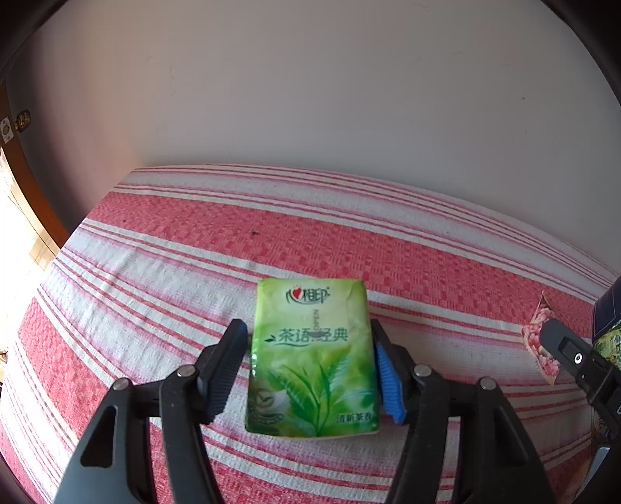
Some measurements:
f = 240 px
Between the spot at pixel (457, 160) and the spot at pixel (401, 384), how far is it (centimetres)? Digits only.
22.3

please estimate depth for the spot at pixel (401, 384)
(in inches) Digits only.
2.7

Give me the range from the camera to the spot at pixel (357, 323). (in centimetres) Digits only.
9.9

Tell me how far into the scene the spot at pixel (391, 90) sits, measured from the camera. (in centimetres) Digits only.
15.7

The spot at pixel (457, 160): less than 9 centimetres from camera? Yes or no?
no

